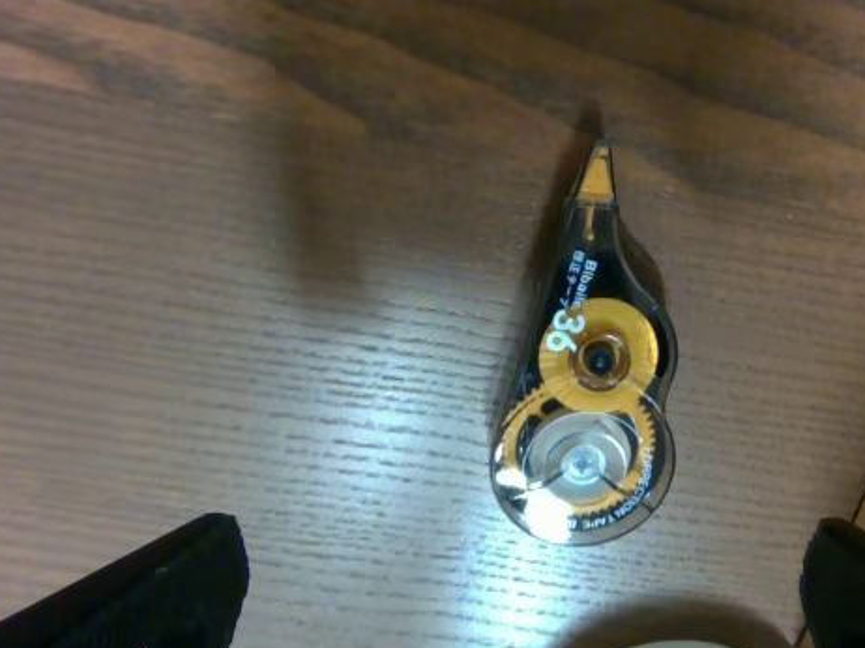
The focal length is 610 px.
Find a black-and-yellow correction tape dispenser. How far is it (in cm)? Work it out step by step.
Pixel: (583, 450)
Edges: (528, 327), (674, 367)
Size in the image = √((674 - 528)² + (367 - 327)²) = 151 px
Physical size ≈ 3.6 cm
Depth = focal length · physical size / size in the image = 610 · 3.6 / 151 = 14.5 cm
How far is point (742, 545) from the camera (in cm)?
17.9
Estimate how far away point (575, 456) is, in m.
0.152
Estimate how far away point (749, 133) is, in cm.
14.4
